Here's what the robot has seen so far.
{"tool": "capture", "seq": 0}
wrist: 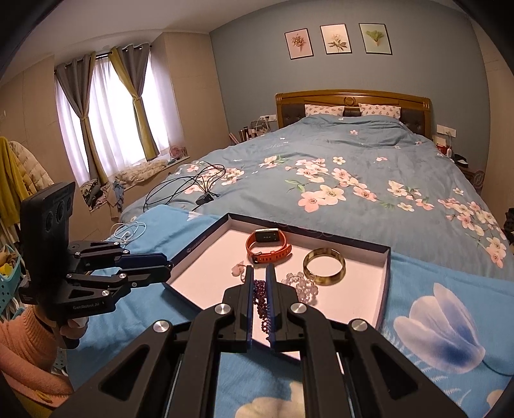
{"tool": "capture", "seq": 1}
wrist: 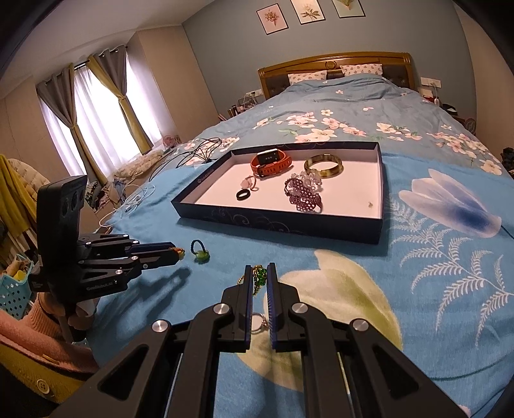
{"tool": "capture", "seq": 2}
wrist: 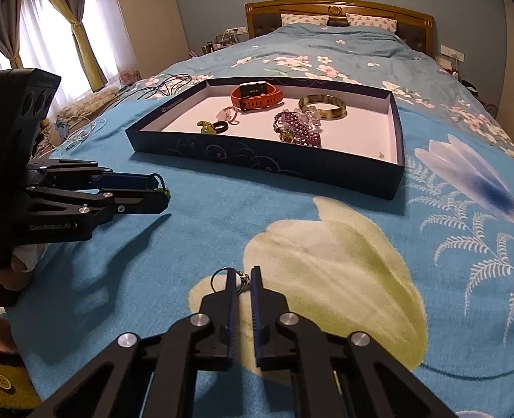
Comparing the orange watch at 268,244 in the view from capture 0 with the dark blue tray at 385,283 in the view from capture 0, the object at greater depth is the orange watch.
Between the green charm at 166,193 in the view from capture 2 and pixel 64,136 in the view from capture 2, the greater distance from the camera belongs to pixel 64,136 in the view from capture 2.
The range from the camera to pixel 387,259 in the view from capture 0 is 23.3 cm.
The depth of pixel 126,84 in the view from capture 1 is 169.3 cm.
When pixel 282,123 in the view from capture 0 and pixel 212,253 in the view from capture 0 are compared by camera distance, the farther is pixel 282,123 in the view from capture 0.
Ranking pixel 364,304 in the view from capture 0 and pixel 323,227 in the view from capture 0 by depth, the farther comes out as pixel 323,227 in the view from capture 0.
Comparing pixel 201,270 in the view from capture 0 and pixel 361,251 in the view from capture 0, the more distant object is pixel 201,270 in the view from capture 0.
